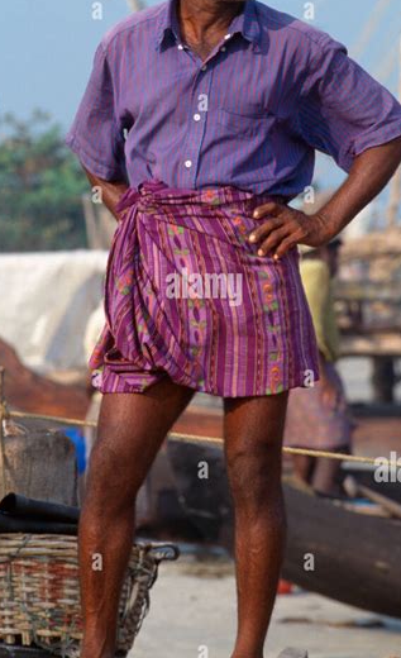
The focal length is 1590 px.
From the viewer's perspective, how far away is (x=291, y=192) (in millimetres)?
3869

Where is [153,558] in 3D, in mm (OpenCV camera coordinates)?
(-129, 631, 4383)

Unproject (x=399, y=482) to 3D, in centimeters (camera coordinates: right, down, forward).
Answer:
(126, 97, 1009)

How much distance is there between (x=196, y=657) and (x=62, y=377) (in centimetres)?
732

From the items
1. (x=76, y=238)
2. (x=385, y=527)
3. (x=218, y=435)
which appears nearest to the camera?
(x=385, y=527)

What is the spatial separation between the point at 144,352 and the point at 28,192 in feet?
114

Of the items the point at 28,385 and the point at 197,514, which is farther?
the point at 28,385

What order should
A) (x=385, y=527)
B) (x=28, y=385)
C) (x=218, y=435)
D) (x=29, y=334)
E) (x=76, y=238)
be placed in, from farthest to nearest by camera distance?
(x=76, y=238)
(x=29, y=334)
(x=28, y=385)
(x=218, y=435)
(x=385, y=527)

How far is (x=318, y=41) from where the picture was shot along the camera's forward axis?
3.78 meters

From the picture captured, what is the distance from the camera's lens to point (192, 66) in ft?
12.3

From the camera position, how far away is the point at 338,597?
754 centimetres

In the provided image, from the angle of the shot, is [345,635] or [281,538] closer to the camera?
[281,538]

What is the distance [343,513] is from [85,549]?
3.74m

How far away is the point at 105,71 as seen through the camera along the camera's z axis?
397cm

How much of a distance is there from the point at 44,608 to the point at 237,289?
1.08 meters

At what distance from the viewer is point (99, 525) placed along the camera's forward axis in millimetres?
3792

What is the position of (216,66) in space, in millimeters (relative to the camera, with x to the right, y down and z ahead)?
(39, -620, 3756)

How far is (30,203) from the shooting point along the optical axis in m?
37.5

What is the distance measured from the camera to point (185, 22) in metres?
3.84

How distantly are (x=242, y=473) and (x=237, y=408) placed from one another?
6.2 inches

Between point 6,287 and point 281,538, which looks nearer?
point 281,538

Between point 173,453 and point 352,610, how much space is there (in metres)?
1.25

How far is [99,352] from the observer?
3.86 m
